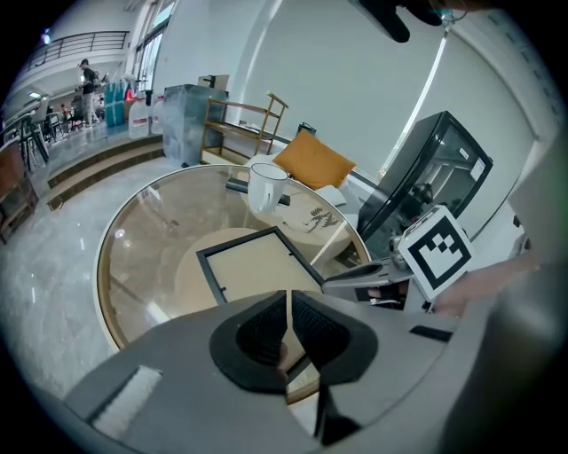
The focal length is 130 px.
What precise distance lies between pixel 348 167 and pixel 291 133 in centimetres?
75.3

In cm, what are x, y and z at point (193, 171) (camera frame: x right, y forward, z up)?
(-28.4, 35.3, 16.8)

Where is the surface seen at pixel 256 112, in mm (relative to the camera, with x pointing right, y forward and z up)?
(-336, 1251, 1304)

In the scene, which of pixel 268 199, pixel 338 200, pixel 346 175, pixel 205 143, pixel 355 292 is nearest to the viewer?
pixel 355 292

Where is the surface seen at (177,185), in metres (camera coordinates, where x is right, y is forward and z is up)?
(-0.309, 0.318, 0.115)

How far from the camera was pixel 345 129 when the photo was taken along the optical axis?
1056 mm

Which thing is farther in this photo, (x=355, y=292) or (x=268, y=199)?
(x=268, y=199)

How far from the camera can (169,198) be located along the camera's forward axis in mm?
296

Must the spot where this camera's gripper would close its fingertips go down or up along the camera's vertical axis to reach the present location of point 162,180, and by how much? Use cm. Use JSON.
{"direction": "up", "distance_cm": 17.5}

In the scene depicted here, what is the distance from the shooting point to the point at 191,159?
3.724ft

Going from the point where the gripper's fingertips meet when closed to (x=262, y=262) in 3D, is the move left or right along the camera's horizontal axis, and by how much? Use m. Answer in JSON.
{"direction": "left", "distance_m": 0.044}

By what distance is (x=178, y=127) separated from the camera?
880mm

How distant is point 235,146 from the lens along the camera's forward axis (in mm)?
1354

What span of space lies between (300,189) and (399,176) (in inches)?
21.99

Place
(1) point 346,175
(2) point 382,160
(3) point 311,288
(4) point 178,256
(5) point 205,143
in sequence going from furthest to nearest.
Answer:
(5) point 205,143
(2) point 382,160
(1) point 346,175
(4) point 178,256
(3) point 311,288

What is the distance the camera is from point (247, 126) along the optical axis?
141.9 centimetres

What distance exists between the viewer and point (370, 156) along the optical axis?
1096 mm

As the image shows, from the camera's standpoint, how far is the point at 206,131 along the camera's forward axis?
108.8cm

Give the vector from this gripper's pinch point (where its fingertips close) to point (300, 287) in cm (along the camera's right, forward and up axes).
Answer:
(1.5, 8.7, -4.3)

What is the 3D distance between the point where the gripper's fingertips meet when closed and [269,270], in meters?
0.099

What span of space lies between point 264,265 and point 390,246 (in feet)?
0.615

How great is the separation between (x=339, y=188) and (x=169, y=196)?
3.365 ft

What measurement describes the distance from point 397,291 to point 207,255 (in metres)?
0.252

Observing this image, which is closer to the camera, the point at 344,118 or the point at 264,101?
the point at 344,118

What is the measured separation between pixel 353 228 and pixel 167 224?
1.759 ft

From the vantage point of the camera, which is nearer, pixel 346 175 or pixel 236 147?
pixel 346 175

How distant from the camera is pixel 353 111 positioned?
0.932 m
